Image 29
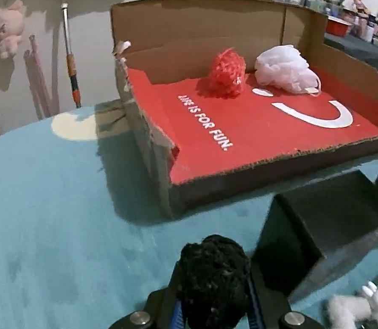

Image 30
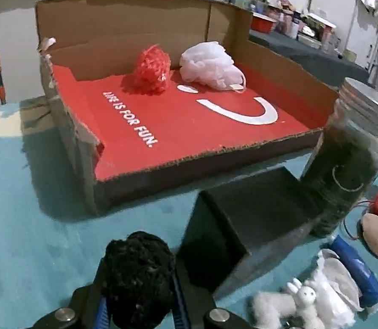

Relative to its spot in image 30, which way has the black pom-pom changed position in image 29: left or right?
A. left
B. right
B
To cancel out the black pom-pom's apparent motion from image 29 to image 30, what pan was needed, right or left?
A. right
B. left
B
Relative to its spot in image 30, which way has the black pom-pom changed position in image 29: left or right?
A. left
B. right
B
